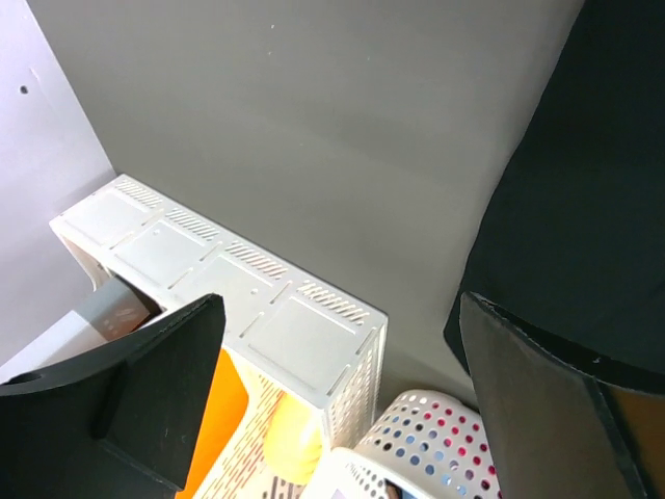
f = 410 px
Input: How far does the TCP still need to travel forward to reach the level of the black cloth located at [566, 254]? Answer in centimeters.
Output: Still 3.6 centimeters.
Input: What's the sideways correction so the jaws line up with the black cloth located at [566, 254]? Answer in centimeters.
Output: 10.3 centimeters to the right or so.
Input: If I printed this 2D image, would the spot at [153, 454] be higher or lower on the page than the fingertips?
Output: The spot at [153, 454] is lower in the 2D image.
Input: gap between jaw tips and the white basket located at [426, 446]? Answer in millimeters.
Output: It measures 205 millimeters.
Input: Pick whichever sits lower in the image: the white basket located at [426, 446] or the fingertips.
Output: In the image, the white basket located at [426, 446] appears lower than the fingertips.
